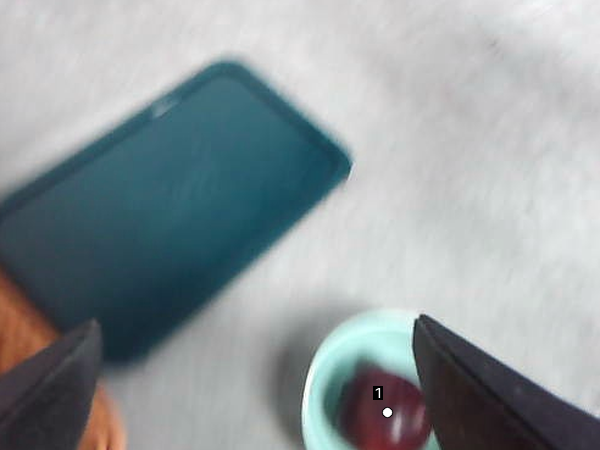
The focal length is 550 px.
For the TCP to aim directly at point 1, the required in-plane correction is 0.08 m right and 0.17 m down.
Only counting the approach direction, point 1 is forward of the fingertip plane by 0.16 m.
